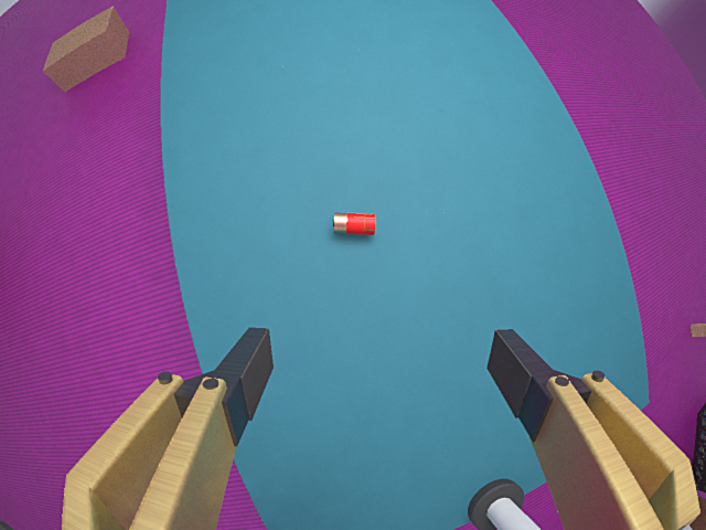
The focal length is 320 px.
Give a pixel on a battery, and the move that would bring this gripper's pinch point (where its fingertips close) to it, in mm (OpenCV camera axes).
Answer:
(354, 223), offset (-10, -82, 266)

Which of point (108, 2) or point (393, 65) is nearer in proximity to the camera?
point (393, 65)

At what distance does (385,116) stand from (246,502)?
1.34 meters

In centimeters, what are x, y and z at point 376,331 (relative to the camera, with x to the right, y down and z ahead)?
(2.9, 8.2, 39.0)

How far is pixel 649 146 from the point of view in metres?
1.37

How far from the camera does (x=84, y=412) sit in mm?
956

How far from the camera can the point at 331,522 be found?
34.6 centimetres

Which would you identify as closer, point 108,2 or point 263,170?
point 263,170

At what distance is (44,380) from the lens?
95.2 cm

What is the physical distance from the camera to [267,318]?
0.38m

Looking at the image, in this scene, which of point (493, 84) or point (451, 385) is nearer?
point (451, 385)

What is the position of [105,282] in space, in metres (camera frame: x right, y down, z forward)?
(-1.023, 0.071, 1.051)

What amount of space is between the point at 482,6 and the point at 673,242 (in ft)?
6.29

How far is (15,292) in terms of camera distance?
0.99 metres

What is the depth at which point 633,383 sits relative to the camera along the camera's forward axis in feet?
1.32

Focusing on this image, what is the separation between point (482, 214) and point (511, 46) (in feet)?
1.30

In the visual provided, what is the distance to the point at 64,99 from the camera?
1.16m

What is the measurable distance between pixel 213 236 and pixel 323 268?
153 millimetres
